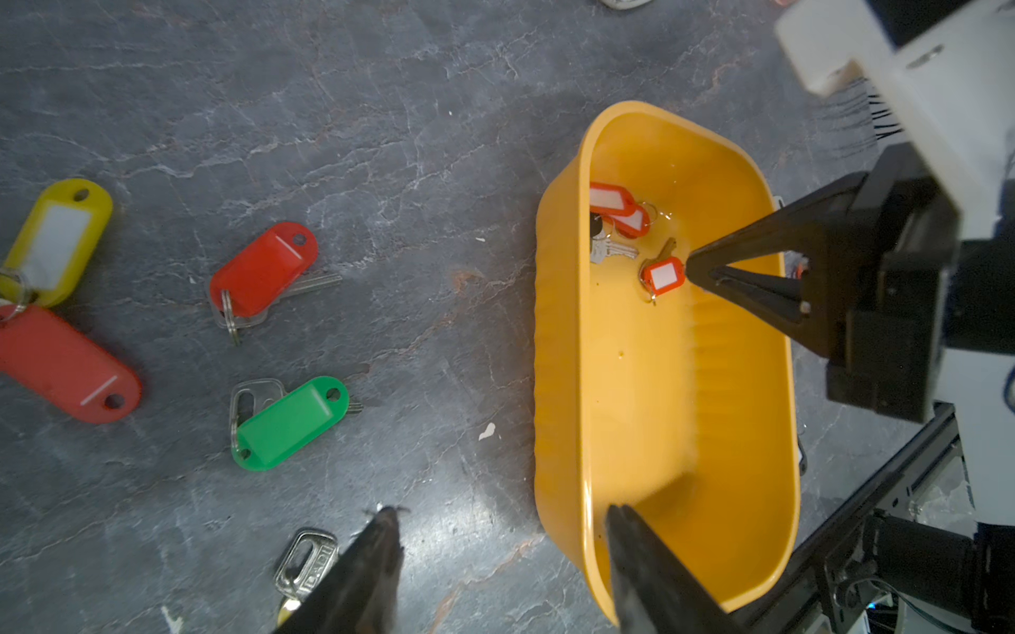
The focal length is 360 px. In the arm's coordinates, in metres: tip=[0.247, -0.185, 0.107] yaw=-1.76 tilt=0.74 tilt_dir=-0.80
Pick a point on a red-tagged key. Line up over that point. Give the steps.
Red-tagged key: pixel (258, 273)
Where the gripper would land: (415, 446)
Offset right in the image ≈ -0.072 m
Offset up in the image ≈ 0.078 m
Image right, in the arm's axes = (cos(yaw), sin(yaw)) = (cos(-1.76), sin(-1.76)) = (-0.188, -0.982)
Image up, in the arm's axes = (-sin(yaw), cos(yaw)) = (0.982, -0.188)
Move = offset right × image right + offset up × image up = -0.072 × (-0.188, -0.982) + 0.078 × (0.982, -0.188) = (0.090, 0.056) m
Goal = tip + move = (0.247, -0.185) + (0.090, 0.056) = (0.337, -0.129) m
Length of the move = √(0.090² + 0.056²) = 0.106 m
Lined up to begin with (within 0.02 m)? 0.106 ≥ 0.02, so no
